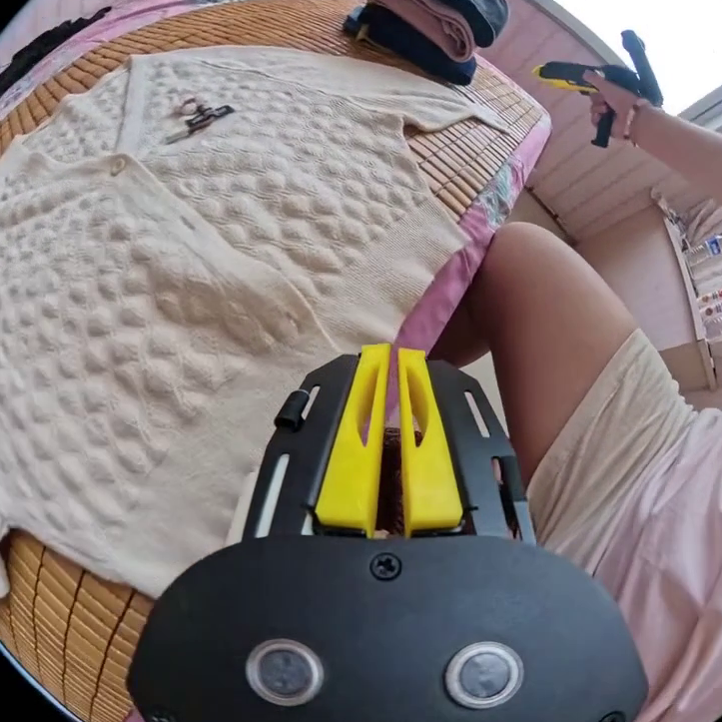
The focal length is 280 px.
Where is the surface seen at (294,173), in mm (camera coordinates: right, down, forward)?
(-67, -172, 225)

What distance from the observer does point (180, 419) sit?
16.5cm

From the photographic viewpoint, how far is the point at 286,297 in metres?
0.20

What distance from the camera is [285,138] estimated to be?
9.12 inches

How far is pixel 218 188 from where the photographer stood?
201 mm

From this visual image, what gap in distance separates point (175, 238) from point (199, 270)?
41 mm

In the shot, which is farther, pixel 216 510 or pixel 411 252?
pixel 411 252

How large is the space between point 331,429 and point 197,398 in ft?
0.44

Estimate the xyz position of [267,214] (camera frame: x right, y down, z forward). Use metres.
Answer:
(-0.081, -0.120, 0.210)

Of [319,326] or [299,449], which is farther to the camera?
[319,326]

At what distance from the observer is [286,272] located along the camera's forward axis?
203 millimetres

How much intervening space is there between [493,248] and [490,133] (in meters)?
0.31

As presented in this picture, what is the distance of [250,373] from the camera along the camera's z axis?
7.34 inches

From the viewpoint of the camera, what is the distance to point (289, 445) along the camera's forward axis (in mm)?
79

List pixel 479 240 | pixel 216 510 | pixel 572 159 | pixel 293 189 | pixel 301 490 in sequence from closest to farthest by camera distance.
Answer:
1. pixel 301 490
2. pixel 216 510
3. pixel 293 189
4. pixel 479 240
5. pixel 572 159

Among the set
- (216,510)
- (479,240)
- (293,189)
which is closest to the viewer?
(216,510)

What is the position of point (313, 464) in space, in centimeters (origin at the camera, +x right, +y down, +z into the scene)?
(-1.3, 2.8, 7.4)

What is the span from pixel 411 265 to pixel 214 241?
0.553 feet

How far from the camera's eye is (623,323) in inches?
8.48

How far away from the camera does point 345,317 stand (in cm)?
21.5

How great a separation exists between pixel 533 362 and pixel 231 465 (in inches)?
11.68

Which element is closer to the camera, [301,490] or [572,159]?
[301,490]

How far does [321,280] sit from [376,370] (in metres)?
0.13
